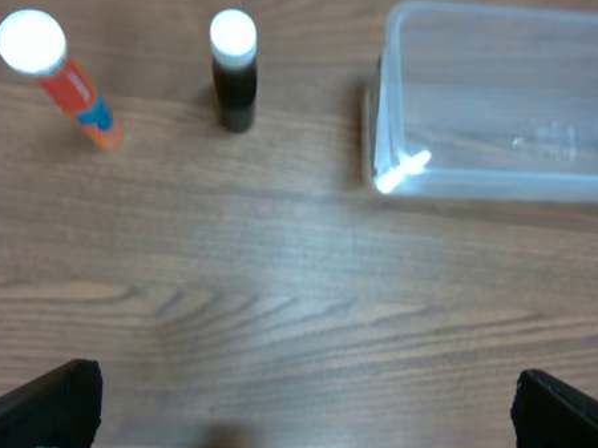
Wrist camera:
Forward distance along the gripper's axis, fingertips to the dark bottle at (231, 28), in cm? 23.3
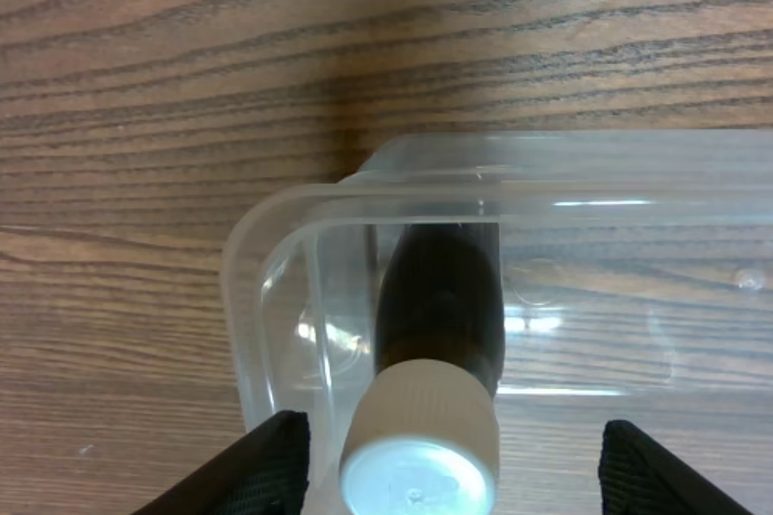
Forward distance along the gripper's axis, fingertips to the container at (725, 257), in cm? 10.6
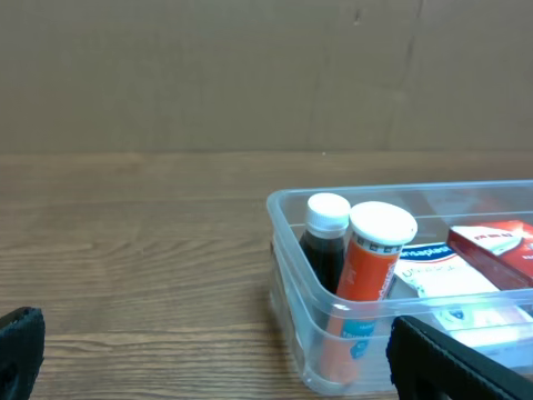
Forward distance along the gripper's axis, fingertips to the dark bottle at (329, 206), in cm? 15.3
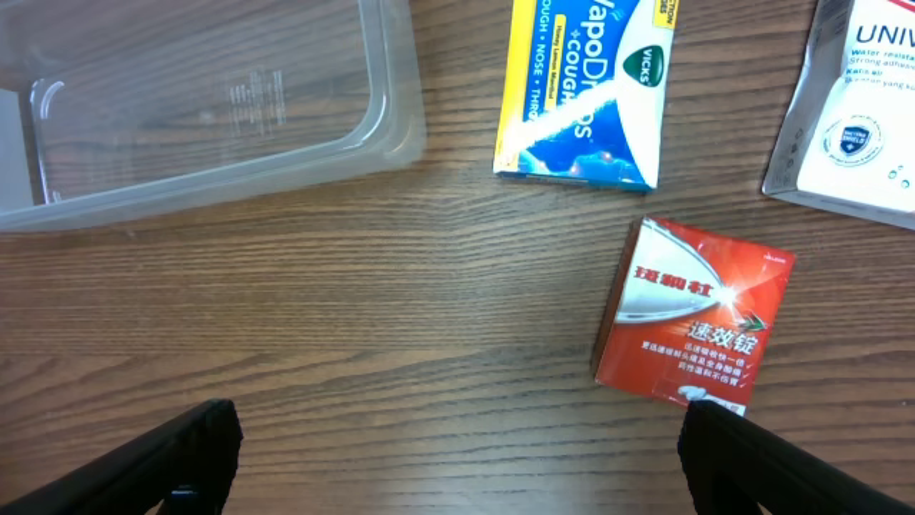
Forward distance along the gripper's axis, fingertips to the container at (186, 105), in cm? 25.6
